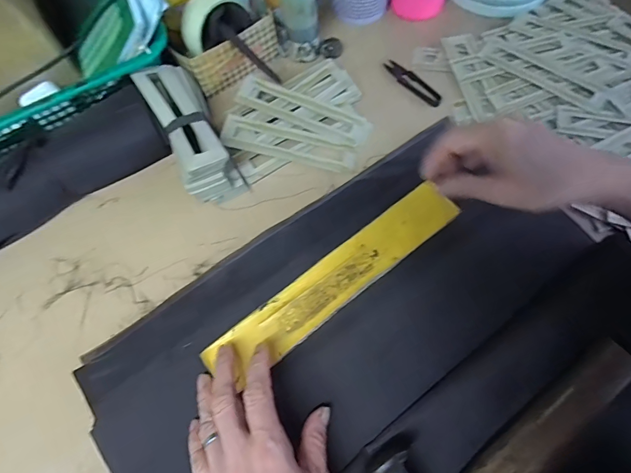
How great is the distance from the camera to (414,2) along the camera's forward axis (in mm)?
518

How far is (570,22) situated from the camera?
1.616ft

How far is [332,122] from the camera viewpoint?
44.7 centimetres

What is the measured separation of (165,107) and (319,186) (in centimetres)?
18.7

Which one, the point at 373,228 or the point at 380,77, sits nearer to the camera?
the point at 373,228

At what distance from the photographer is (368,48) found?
1.699ft

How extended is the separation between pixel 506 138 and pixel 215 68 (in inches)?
13.87

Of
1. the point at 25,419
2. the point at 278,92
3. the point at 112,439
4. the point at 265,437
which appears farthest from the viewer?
the point at 278,92

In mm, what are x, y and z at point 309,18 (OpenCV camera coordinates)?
(-7, -269, 455)

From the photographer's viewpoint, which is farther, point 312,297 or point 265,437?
point 312,297

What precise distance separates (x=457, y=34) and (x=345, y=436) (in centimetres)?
50.9

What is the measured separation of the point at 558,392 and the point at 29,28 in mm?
618

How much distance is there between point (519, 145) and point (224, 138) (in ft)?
1.012

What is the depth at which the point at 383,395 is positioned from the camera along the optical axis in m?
0.311

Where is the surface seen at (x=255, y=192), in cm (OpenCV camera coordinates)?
(-6.8, -5.0, 42.4)

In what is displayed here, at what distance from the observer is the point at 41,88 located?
45.1cm

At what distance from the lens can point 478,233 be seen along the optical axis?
34.9 centimetres

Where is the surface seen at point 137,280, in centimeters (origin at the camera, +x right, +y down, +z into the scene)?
(-18.9, 4.7, 40.0)

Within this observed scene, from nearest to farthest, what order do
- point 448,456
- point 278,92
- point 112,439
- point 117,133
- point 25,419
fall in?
point 448,456 < point 112,439 < point 25,419 < point 117,133 < point 278,92

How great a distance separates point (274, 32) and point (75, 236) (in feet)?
1.118

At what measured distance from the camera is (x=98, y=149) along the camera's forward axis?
0.408 m

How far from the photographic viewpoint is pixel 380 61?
1.648 feet

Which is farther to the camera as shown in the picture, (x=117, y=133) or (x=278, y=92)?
(x=278, y=92)
